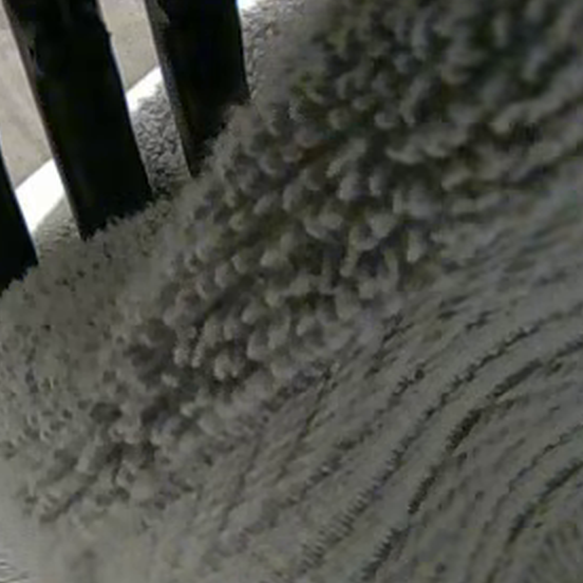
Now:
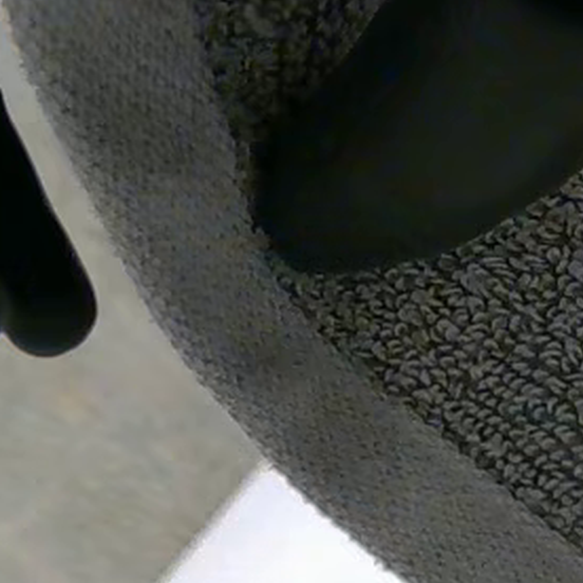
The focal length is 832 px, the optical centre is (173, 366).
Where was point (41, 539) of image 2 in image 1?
out of view
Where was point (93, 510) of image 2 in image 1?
out of view
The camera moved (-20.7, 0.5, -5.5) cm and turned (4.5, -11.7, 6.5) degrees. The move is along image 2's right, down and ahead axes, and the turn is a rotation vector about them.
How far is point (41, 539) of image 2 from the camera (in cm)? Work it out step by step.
Same point in image 1: out of view, so can't triangulate
Depth ≈ 63.0 cm
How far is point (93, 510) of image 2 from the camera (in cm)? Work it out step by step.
Same point in image 1: out of view, so can't triangulate
Depth ≈ 63.7 cm
